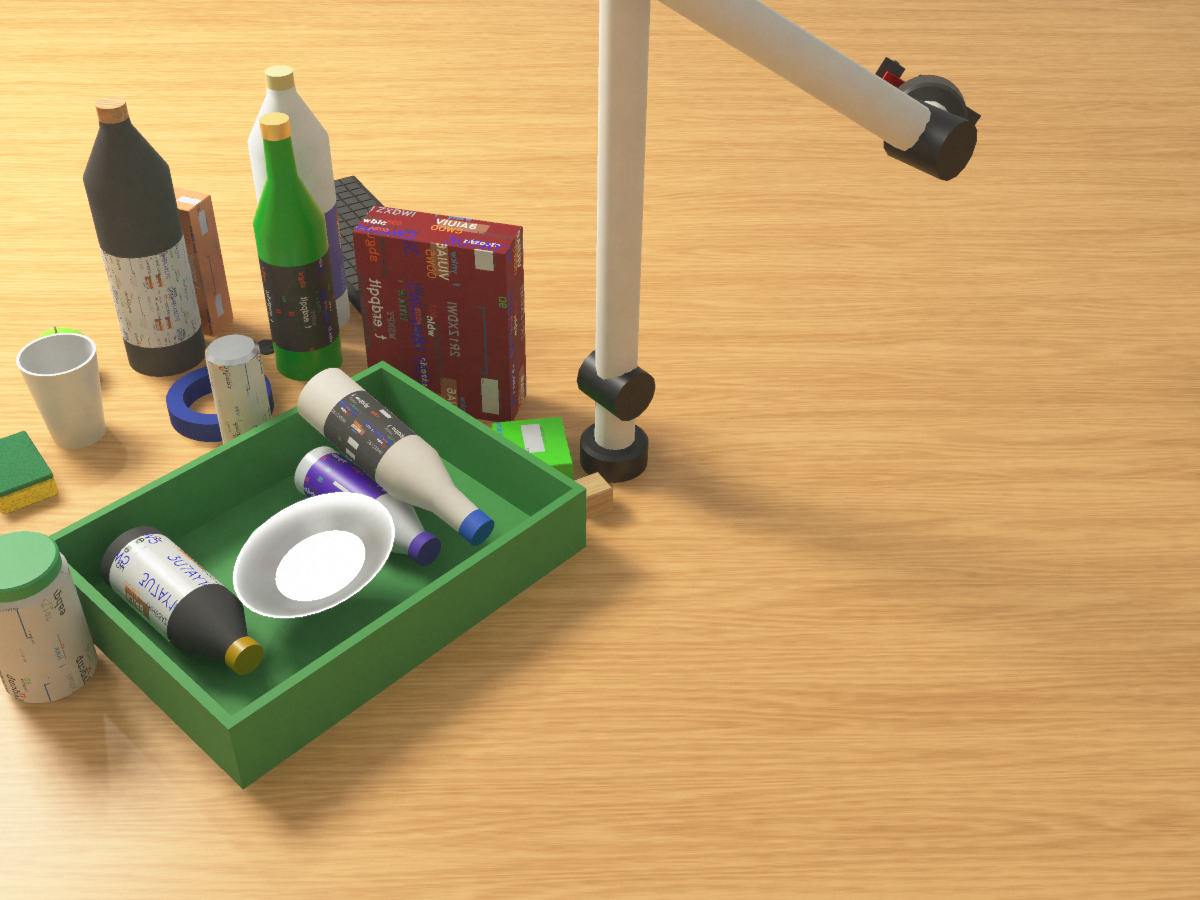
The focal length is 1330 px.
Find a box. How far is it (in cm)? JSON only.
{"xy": [446, 305], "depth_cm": 137.1}
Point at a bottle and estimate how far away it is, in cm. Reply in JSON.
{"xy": [180, 599], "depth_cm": 114.1}
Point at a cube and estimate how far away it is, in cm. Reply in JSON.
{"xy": [597, 495], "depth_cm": 131.5}
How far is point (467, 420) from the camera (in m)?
1.331
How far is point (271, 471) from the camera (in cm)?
134.7
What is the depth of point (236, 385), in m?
1.319
